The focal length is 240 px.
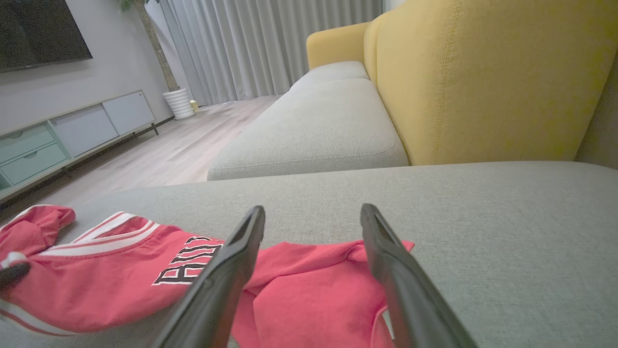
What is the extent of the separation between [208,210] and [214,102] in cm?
414.5

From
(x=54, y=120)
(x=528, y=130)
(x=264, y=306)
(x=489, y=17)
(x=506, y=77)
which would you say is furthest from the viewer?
(x=54, y=120)

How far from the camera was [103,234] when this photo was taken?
0.274m

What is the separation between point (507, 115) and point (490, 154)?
79mm

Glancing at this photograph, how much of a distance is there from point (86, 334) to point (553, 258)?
0.462m

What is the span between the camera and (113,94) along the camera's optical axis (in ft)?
8.345

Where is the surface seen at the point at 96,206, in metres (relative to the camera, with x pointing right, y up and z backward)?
(-0.458, -0.028, -0.498)

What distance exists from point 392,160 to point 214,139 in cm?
190.9

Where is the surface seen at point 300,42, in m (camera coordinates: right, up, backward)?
(-0.131, 2.127, -3.322)

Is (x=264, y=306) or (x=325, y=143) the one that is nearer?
(x=264, y=306)

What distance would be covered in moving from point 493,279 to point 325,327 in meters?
0.161

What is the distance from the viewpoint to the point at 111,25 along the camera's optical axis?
2.540 meters

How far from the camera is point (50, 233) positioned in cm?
38.1

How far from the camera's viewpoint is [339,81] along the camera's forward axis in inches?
53.89

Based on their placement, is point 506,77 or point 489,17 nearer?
point 489,17

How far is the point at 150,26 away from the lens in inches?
112.19

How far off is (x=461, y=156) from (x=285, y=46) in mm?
3587

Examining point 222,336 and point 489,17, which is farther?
point 489,17

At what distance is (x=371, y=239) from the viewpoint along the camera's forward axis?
0.091 m

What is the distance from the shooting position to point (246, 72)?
3.628 m

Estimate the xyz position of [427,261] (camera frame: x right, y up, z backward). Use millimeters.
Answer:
(115, -67, -231)

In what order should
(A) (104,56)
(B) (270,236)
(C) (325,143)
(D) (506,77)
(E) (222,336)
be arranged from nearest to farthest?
1. (E) (222,336)
2. (B) (270,236)
3. (D) (506,77)
4. (C) (325,143)
5. (A) (104,56)

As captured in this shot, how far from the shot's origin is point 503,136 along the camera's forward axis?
1.461 ft
